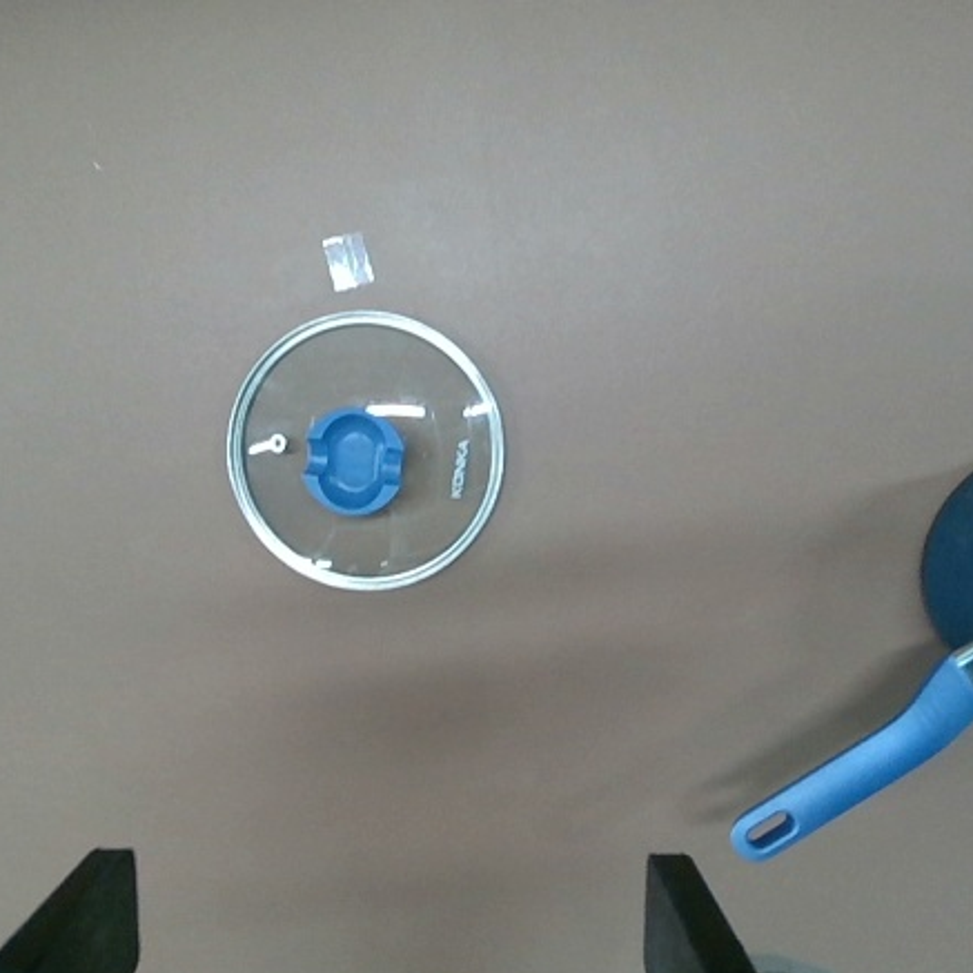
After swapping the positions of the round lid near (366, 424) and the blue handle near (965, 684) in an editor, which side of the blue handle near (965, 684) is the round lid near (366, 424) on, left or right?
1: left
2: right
2: right
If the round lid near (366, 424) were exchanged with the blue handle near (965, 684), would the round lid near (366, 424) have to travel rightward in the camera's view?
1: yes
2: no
1: yes
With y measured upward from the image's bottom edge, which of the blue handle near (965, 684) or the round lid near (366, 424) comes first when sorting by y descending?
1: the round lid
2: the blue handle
1: the round lid
